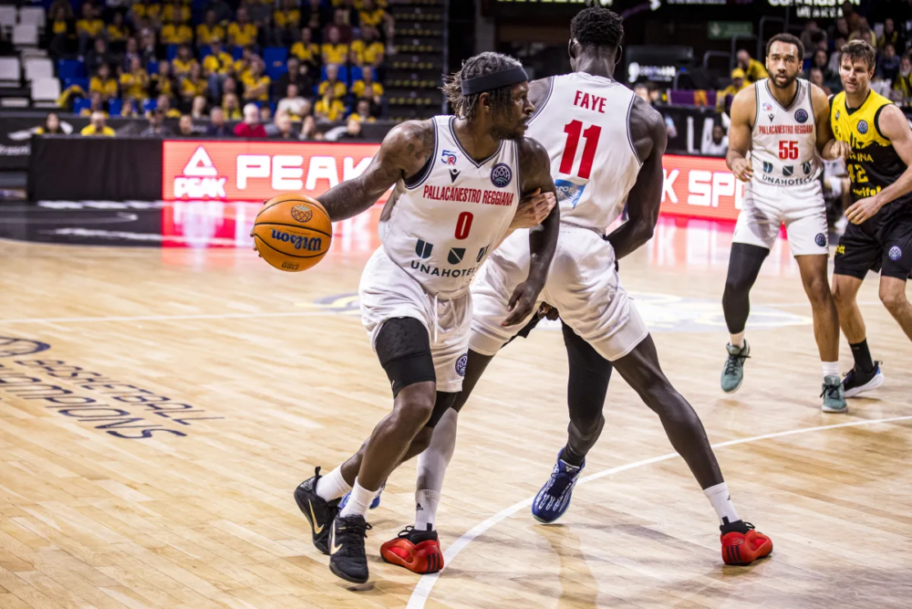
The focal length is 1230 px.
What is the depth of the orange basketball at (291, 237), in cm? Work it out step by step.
Opposite edges: (250, 233), (332, 233)
True size ≈ 27.7 cm
Size in the image = 332 - 250 = 82 px
Distance from the camera = focal length × true size / size in the image = 1230 × 27.7 / 82 = 415.5 cm
